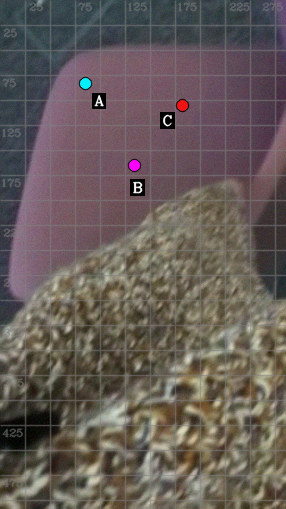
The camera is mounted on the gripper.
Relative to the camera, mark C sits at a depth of 104.1 centimetres.
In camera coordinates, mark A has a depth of 111.4 centimetres.
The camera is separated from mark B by 104.4 centimetres.
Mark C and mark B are 11.2 centimetres apart.
